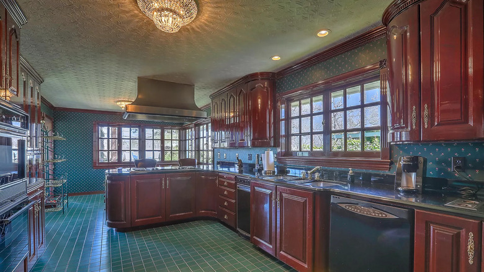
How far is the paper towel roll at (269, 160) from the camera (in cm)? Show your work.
Opposite edges: (267, 149), (269, 171)
Real size ≈ 28.6 cm
Apparent size = √((269 - 267)² + (171 - 149)²) = 22 px
Focal length ≈ 250 px
Depth = focal length · real size / apparent size = 250 · 28.6 / 22 = 325.0 cm
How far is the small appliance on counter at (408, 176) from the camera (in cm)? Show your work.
Opposite edges: (410, 155), (410, 192)
Real size ≈ 27.8 cm
Apparent size = 192 - 155 = 37 px
Depth = focal length · real size / apparent size = 250 · 27.8 / 37 = 187.8 cm
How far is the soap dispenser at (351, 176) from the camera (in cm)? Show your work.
Opposite edges: (350, 168), (351, 183)
Real size ≈ 15.0 cm
Apparent size = √((351 - 350)² + (183 - 168)²) = 15 px
Depth = focal length · real size / apparent size = 250 · 15.0 / 15 = 250.0 cm
